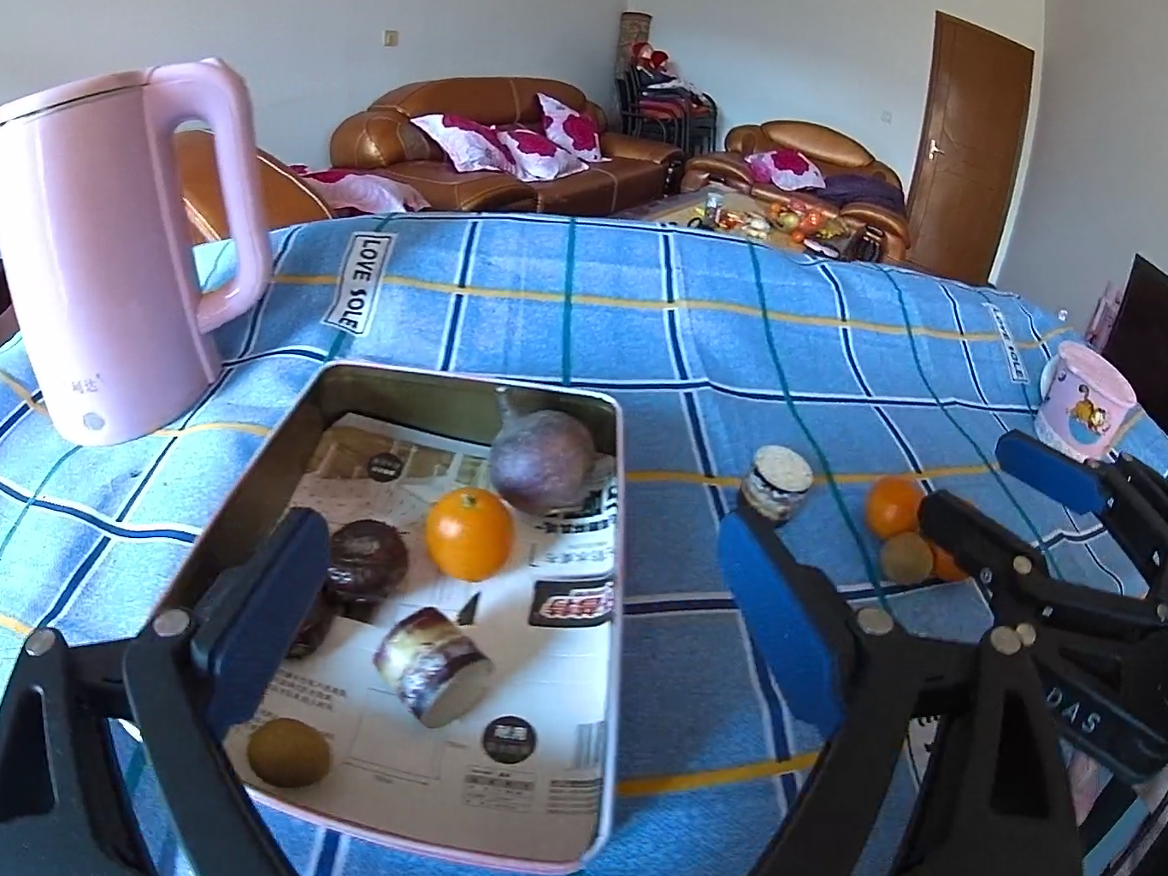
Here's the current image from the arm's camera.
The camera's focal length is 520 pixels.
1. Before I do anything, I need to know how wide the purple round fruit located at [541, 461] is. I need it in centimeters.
4.7 cm
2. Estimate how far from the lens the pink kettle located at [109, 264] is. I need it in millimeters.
222 mm
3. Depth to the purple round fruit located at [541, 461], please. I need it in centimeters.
21.4 cm
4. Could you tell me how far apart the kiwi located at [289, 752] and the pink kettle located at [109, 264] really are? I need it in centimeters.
26.0 cm
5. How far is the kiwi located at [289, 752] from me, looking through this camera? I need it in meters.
0.119 m
